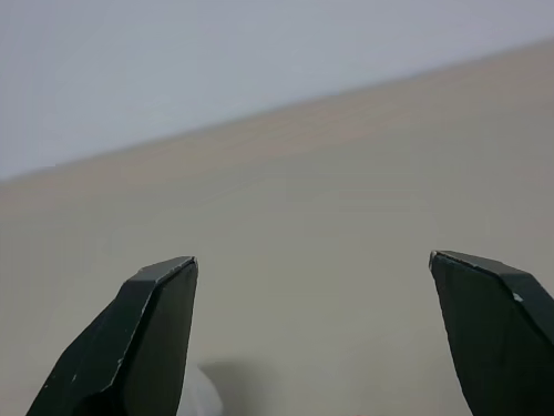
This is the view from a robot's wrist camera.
- i need the depth for pixel (369, 411)
Measure in cm. Just the number.
= 21.0
- What is the depth value of pixel (327, 414)? Measure in cm. Just the number.
= 21.6
- Distance from pixel (363, 403) to pixel (369, 411)? Measure in cm. Just the number.
= 0.5
- Less than 9 centimeters from the camera: is that where pixel (526, 348) is? (yes/no)
= yes
- In terms of depth, which comes first from the camera: pixel (94, 351) or pixel (441, 278)?
= pixel (94, 351)
- Distance of pixel (94, 351) relative to pixel (526, 348)? Measure in cm. Just the number.
= 6.6
- How far does pixel (162, 293) lie from the point of view of this shot? Measure in cm. Just the number.
= 7.5
- Give the depth of pixel (363, 403) relative to the camera. Measure in cm. Just the number.
= 21.4
